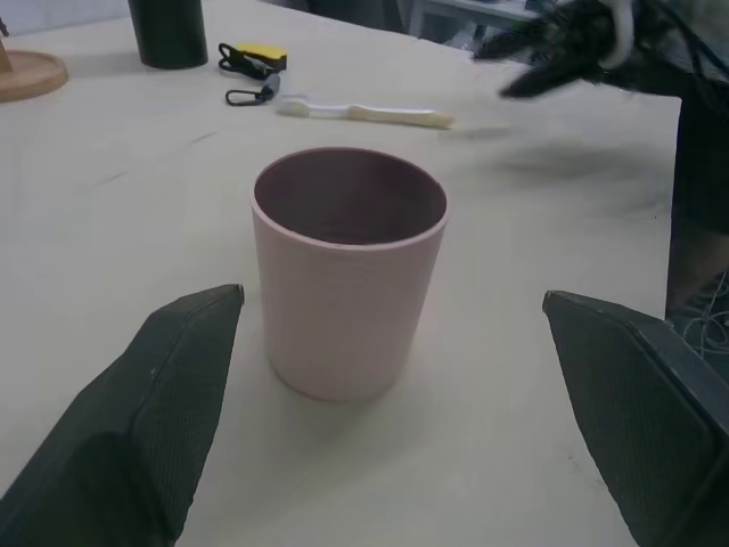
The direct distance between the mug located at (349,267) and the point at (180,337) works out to 9.1 cm.
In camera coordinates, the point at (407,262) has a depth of 16.1 cm.
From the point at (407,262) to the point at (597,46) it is 32.2 cm.
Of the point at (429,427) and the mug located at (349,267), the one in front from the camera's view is the mug located at (349,267).
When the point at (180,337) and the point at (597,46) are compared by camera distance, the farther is the point at (597,46).
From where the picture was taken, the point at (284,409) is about 20.3 cm away.
